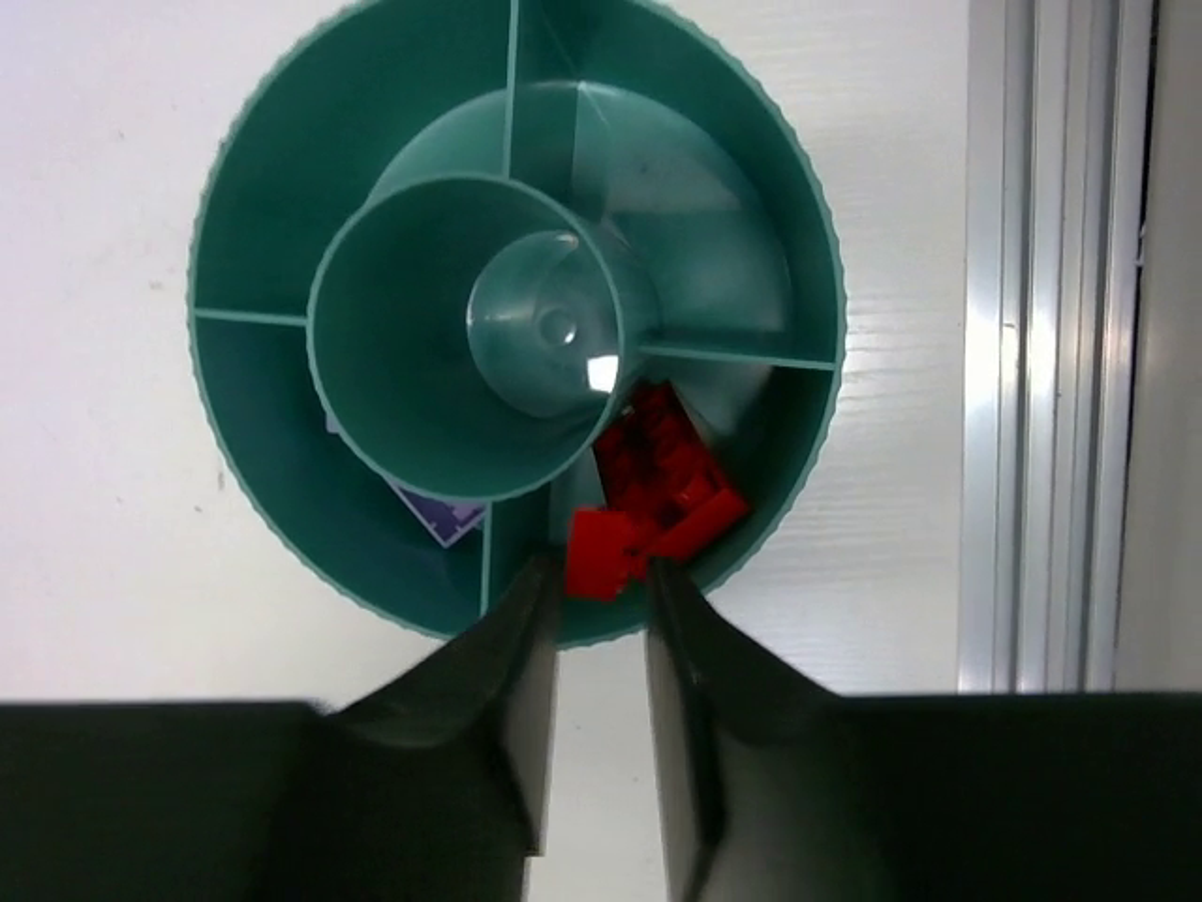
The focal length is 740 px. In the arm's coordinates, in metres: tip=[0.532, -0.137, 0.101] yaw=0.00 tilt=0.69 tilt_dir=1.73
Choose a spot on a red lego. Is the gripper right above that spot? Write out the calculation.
Red lego: pixel (669, 497)
Spot straight below the gripper: (617, 530)
Gap right in the picture ≈ 0.012 m
Gap up in the picture ≈ 0.007 m
Picture right, in the arm's axes = (cos(yaw), sin(yaw)) = (cos(0.00), sin(0.00)) = (1.000, 0.000)
Picture up, in the arm's axes = (-sin(yaw), cos(yaw)) = (0.000, 1.000)
Move = gap right × picture right + gap up × picture up = 0.012 × (1.000, 0.000) + 0.007 × (0.000, 1.000) = (0.012, 0.007) m
Goal = tip + move = (0.532, -0.137) + (0.012, 0.007) = (0.544, -0.130) m
Length of the move = √(0.012² + 0.007²) = 0.014 m
Lined up (within 0.02 m)? 0.014 < 0.02, so yes
